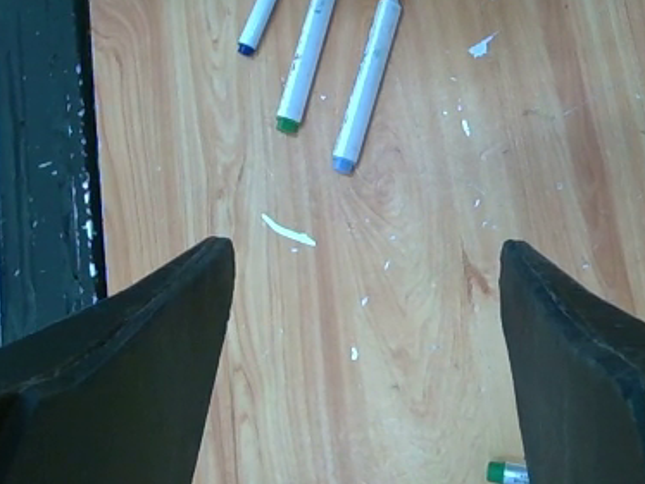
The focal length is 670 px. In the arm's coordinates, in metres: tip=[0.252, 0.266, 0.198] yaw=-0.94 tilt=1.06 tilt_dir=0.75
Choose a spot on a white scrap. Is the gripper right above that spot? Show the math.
White scrap: at (281, 229)
Spot straight below the gripper: (458, 277)
Error right in the picture ≈ -0.092 m
Error up in the picture ≈ 0.025 m
Picture right, in the arm's axes = (cos(yaw), sin(yaw)) = (cos(-0.94), sin(-0.94)) = (0.590, -0.808)
Picture up, in the arm's axes = (-sin(yaw), cos(yaw)) = (0.808, 0.590)
Move = error right * picture right + error up * picture up = -0.092 * (0.590, -0.808) + 0.025 * (0.808, 0.590) = (-0.034, 0.089) m
New position = tip + move = (0.252, 0.266) + (-0.034, 0.089) = (0.218, 0.355) m
Length of the move = sqrt((-0.034)^2 + 0.089^2) = 0.095 m
Lined up (within 0.02 m)? 0.095 >= 0.02, so no
